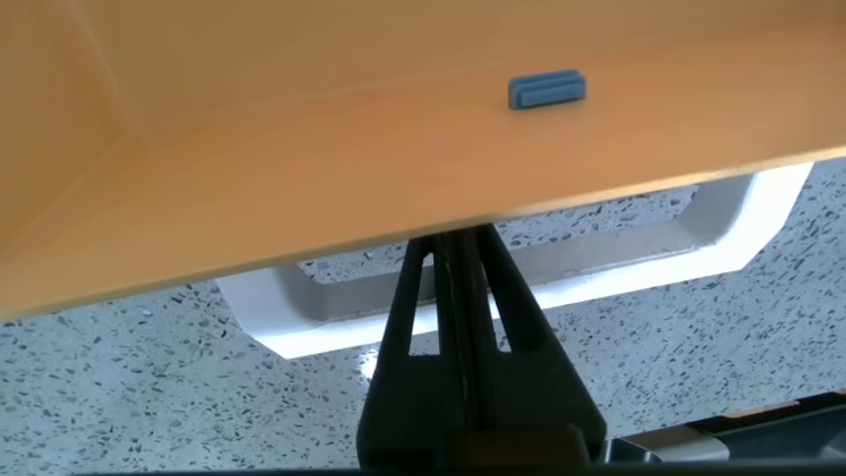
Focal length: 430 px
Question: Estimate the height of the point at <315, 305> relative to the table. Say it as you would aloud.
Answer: thirty-four millimetres

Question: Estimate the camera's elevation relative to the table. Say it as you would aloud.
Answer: one hundred seventeen millimetres

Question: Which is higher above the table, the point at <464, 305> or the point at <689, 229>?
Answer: the point at <464, 305>

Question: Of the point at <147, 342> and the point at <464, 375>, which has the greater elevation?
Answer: the point at <464, 375>

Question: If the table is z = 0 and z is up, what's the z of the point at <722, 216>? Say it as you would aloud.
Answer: thirty-six millimetres

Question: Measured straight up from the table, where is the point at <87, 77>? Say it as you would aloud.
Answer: fifteen millimetres

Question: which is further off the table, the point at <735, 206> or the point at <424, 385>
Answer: the point at <424, 385>

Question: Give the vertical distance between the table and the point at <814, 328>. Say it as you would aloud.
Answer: zero millimetres

